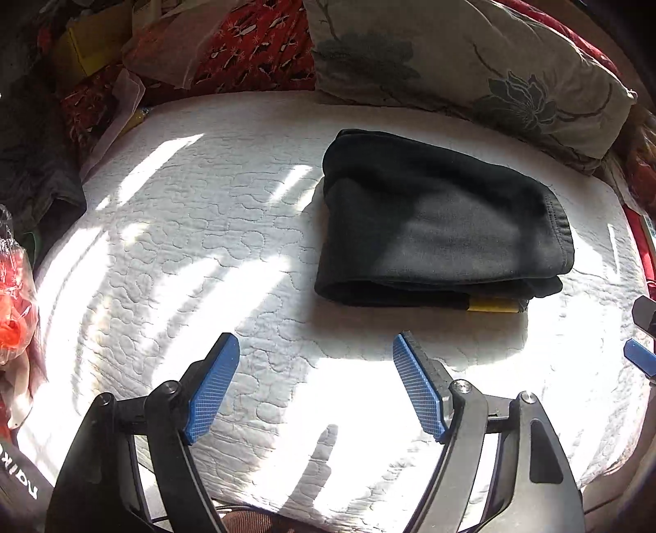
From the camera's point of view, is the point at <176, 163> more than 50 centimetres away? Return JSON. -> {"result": false}
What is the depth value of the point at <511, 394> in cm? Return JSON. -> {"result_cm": 13.9}
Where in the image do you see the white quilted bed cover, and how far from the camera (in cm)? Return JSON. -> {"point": [184, 254], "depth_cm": 21.4}
